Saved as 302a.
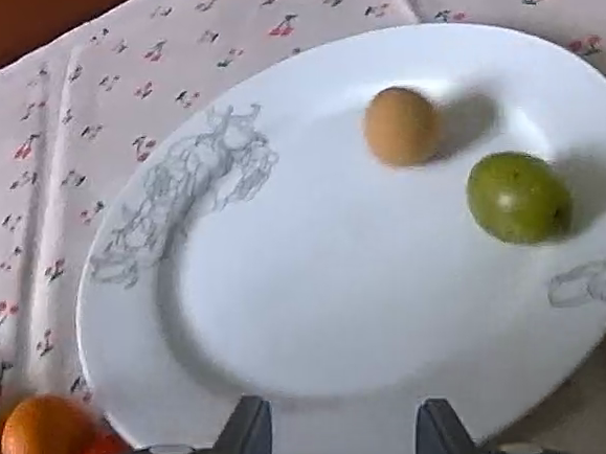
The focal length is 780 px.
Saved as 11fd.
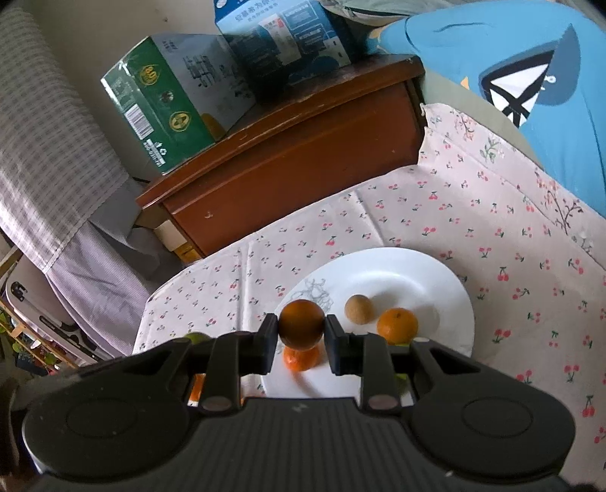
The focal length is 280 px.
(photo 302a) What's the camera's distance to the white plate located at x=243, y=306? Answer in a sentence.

That's 0.258 m.

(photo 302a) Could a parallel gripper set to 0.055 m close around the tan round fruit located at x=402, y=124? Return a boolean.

true

